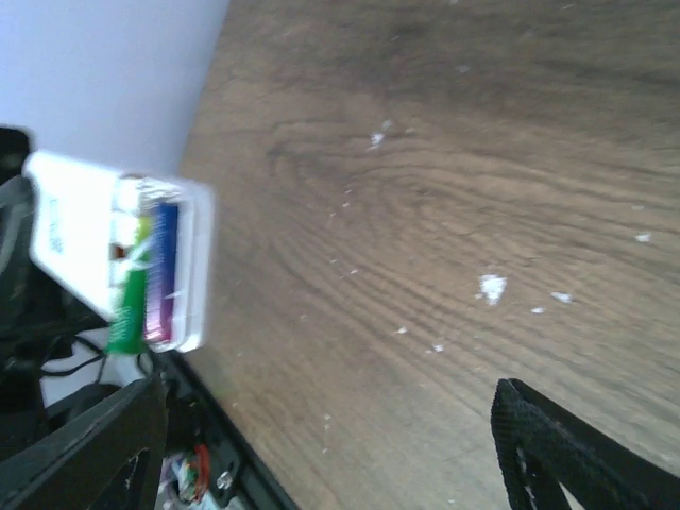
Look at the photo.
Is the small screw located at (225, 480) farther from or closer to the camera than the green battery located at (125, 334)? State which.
farther
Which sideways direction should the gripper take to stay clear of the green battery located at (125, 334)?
right
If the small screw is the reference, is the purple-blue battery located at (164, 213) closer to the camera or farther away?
closer
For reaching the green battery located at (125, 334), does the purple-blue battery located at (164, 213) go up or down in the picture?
down
